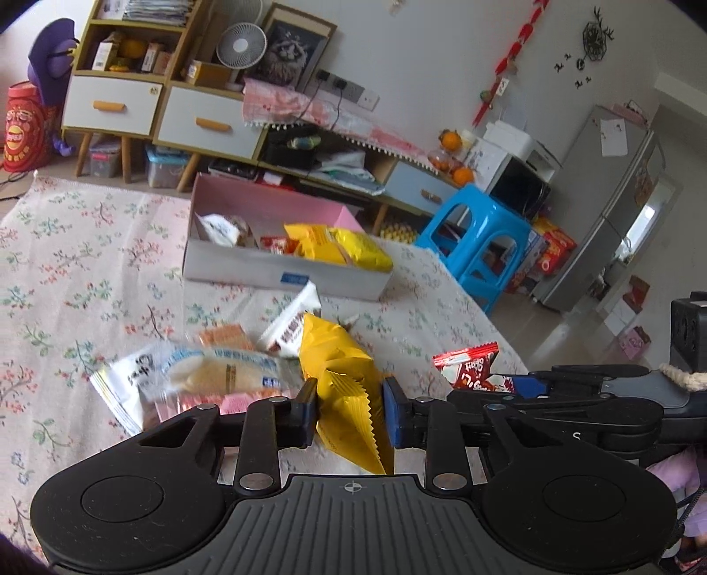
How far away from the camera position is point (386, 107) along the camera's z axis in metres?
1.332

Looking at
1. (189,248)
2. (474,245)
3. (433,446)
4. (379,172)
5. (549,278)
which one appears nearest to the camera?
(433,446)

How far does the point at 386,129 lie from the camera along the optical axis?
1.248 m

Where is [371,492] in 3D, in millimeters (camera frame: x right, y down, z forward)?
(3, 36, 56)

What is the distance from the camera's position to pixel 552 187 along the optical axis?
179.1 centimetres

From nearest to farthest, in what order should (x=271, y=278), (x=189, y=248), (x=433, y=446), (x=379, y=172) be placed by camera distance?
(x=433, y=446) → (x=189, y=248) → (x=271, y=278) → (x=379, y=172)

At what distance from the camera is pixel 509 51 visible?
1217mm

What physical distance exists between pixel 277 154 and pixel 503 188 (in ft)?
3.574

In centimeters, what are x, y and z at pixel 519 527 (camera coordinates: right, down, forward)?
(2.8, 3.8, 4.2)

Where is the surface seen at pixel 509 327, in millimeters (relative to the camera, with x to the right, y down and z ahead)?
(792, 114, 1552)

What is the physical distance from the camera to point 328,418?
5.14 inches

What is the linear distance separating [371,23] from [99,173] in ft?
4.113

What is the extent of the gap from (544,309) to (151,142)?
2468 mm

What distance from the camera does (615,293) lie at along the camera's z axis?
296.7 cm

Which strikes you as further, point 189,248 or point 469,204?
point 469,204

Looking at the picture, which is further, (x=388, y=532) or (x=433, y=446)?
(x=433, y=446)

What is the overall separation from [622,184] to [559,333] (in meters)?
1.099

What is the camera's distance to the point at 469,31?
1122mm

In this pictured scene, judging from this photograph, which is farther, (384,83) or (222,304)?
(384,83)

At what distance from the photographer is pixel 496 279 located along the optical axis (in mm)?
1399

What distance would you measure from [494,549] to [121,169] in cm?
139.2

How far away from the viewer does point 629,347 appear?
250.0 cm

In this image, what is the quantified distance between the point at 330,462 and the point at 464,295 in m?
0.463
